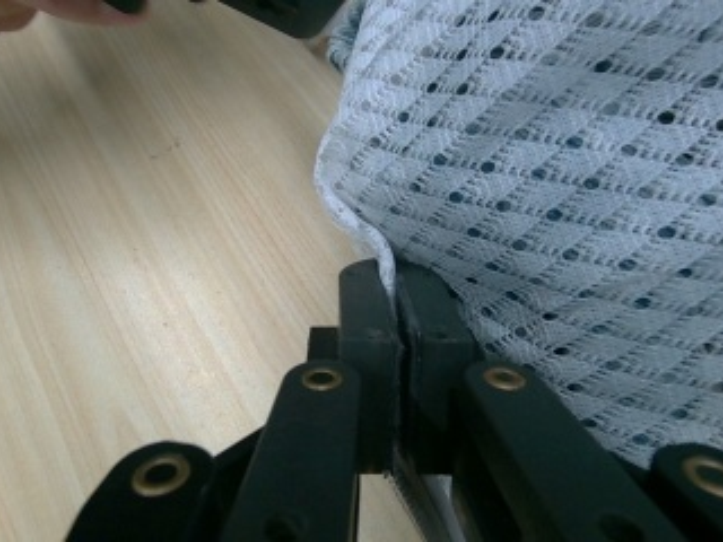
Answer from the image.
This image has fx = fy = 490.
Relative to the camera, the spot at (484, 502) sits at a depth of 7 cm.
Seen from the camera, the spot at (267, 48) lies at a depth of 22 cm.
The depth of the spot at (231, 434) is 17 cm.
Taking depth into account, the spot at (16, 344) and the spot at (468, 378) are 20 cm apart.
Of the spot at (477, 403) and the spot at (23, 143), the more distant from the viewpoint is the spot at (23, 143).
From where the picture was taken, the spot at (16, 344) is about 19 cm away.
